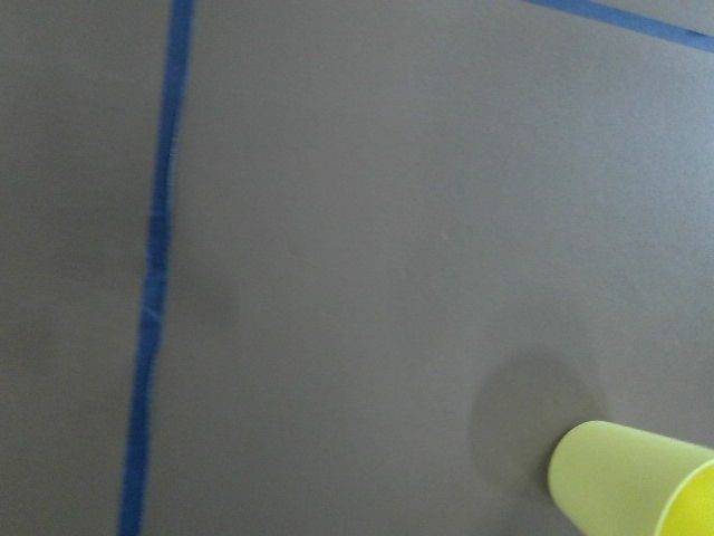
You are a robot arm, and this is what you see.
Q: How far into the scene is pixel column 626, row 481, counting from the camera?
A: Estimated at 9.7 inches.
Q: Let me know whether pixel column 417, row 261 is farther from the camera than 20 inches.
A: No
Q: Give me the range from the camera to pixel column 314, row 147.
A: The depth is 9.8 inches.
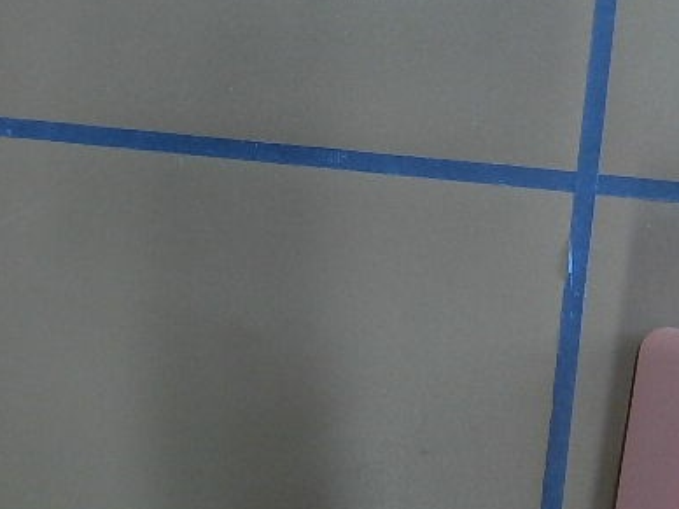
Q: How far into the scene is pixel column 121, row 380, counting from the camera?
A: Estimated at 16.0 inches.
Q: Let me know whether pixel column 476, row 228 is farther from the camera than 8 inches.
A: Yes
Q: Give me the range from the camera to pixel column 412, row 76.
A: The depth is 15.6 inches.
